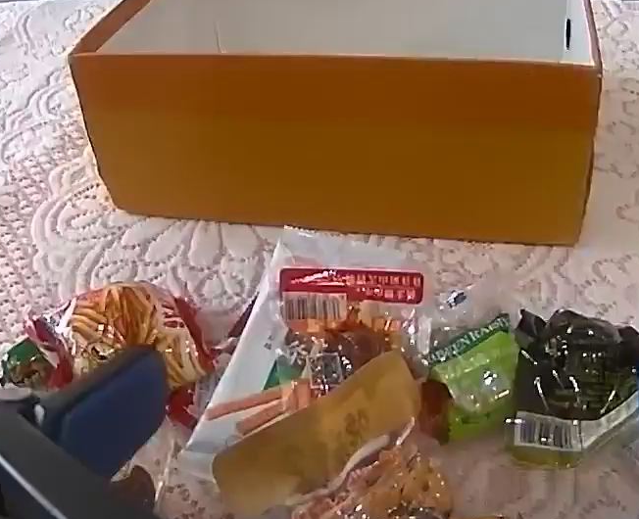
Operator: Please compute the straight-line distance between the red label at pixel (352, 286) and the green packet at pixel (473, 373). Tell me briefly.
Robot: Looks like 63 mm.
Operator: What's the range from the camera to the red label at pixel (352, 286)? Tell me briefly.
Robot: Estimated at 315 mm.
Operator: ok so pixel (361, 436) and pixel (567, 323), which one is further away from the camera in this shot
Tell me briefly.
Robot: Pixel (567, 323) is further away.
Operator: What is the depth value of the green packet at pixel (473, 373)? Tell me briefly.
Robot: I'd estimate 302 mm.
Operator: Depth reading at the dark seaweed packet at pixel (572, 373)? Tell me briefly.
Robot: Looks like 303 mm.
